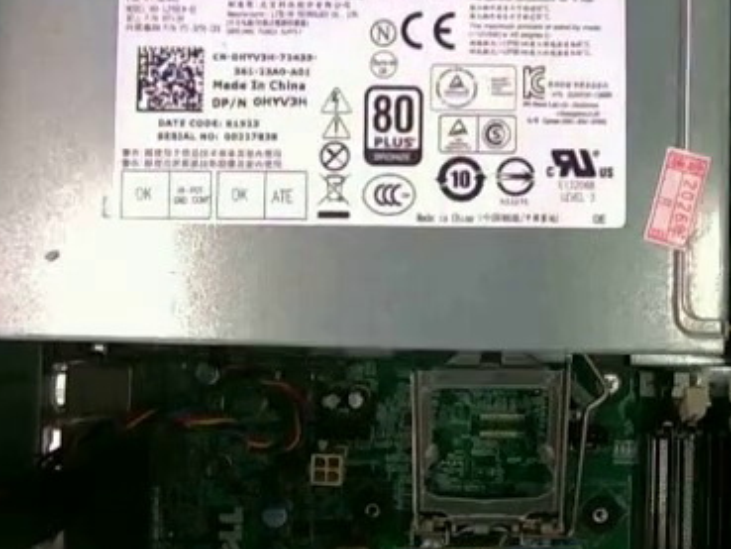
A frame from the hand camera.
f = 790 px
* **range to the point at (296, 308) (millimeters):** 120
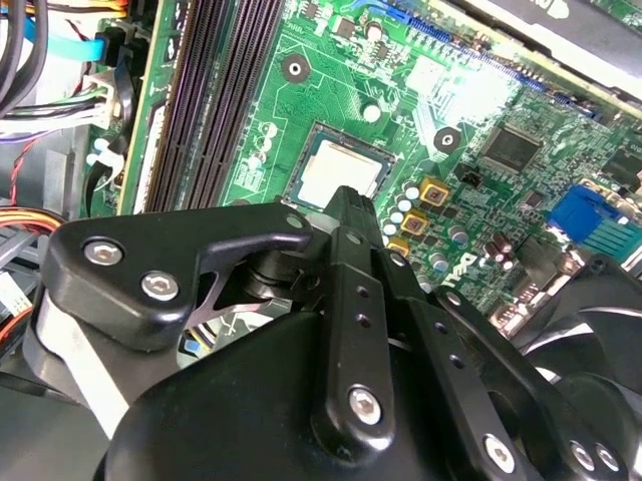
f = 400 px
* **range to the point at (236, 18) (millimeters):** 156
